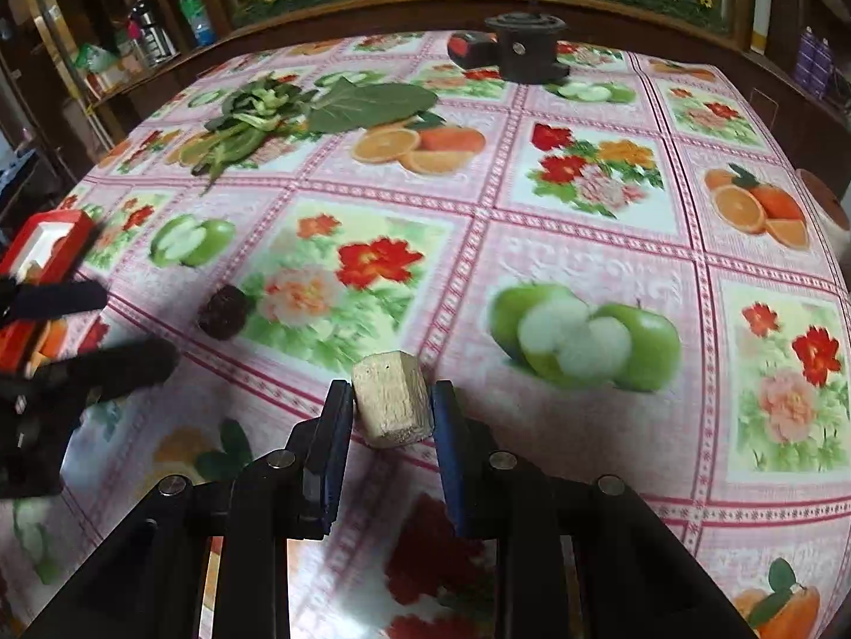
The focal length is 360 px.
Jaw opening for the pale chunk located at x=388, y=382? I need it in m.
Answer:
Close to 0.023 m.
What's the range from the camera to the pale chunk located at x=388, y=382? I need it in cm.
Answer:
Estimated at 11.4 cm.
